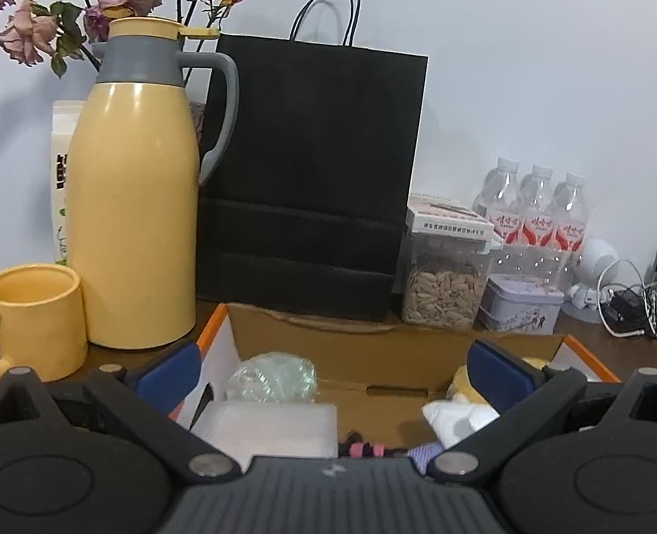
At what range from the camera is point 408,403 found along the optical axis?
0.358 metres

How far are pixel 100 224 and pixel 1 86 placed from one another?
1.633 ft

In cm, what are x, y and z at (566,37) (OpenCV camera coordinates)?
(38.2, -36.0, 51.4)

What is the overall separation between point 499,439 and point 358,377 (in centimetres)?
30.8

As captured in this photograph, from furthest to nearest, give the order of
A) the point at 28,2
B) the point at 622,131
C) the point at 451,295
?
the point at 622,131, the point at 451,295, the point at 28,2

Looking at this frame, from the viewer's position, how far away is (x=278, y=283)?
50.7cm

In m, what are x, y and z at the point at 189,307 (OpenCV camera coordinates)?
(-0.144, 0.044, 0.417)

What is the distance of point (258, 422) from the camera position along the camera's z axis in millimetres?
233

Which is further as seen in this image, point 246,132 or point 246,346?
point 246,132

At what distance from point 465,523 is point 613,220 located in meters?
0.750

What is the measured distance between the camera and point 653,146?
568 millimetres

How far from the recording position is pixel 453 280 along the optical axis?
19.60 inches

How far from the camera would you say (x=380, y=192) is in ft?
1.566

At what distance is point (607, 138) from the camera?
0.566 m

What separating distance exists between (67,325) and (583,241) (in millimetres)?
723

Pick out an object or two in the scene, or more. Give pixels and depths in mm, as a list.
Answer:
- black paper bag [310, 185]: 480 mm
- yellow mug [32, 319]: 273 mm
- yellow thermos [136, 224]: 342 mm
- small tin [523, 311]: 506 mm
- seed jar [445, 280]: 497 mm

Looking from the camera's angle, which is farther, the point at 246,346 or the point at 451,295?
the point at 451,295

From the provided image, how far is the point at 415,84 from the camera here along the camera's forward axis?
434 millimetres
